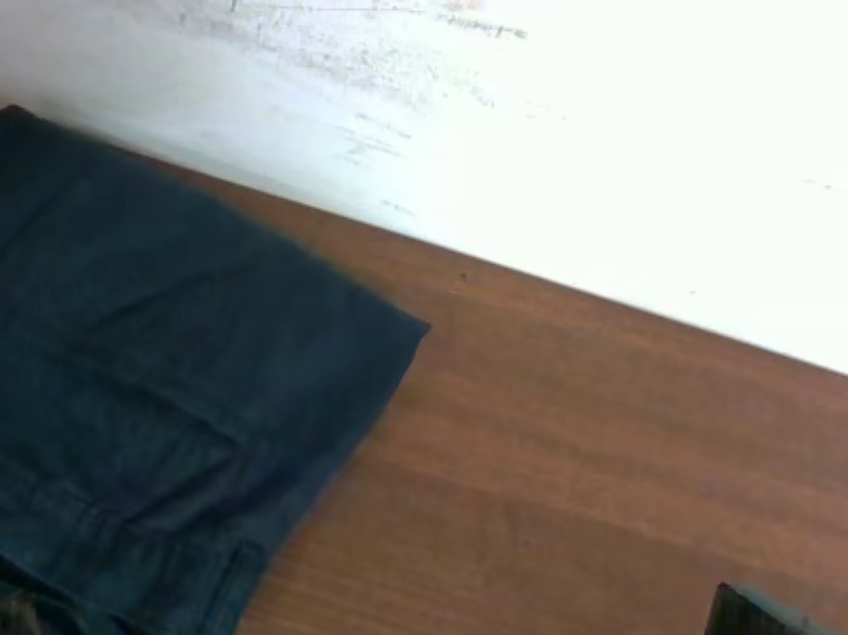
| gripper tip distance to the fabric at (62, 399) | 292 mm |
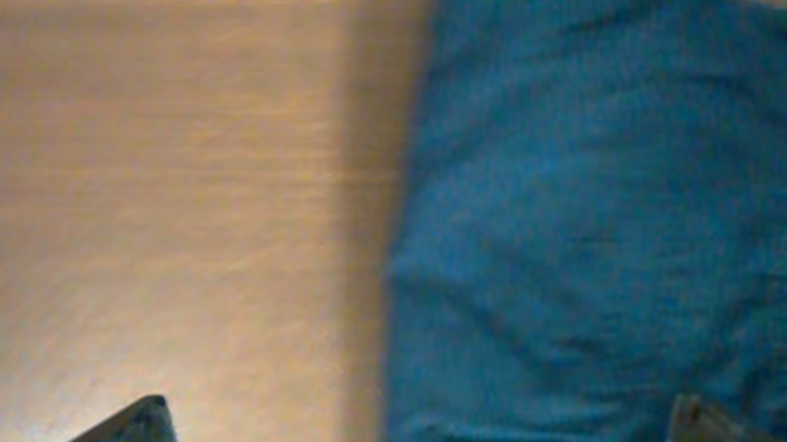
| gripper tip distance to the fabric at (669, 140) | 196 mm |
